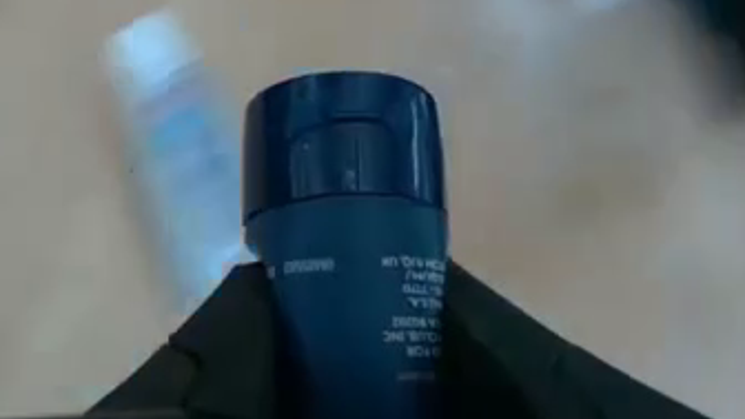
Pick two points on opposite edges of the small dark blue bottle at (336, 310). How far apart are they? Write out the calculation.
Actual size ≈ 2.0 cm
Edge pixels: (273, 315), (441, 304)
Size in the image = √((441 − 273)² + (315 − 304)²) = 168 px
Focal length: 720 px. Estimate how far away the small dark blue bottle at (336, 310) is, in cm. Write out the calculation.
Distance from the camera = focal length × actual size ÷ size in the image = 720 × 2.0 ÷ 168 = 8.6 cm
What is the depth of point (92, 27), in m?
0.235
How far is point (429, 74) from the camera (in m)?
0.290
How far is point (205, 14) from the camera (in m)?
0.260
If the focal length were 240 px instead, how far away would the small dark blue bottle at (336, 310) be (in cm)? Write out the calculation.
Distance from the camera = focal length × actual size ÷ size in the image = 240 × 2.0 ÷ 168 = 2.9 cm
